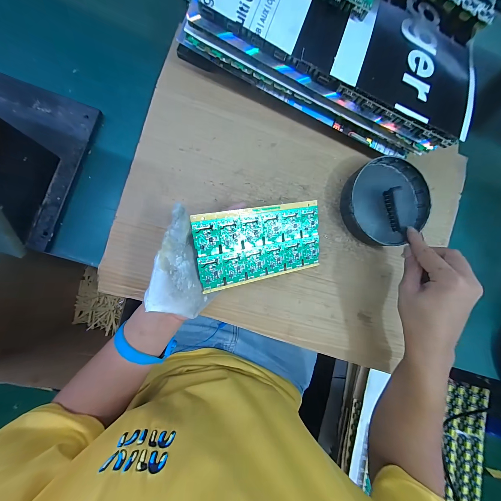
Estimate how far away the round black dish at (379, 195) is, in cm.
33.4
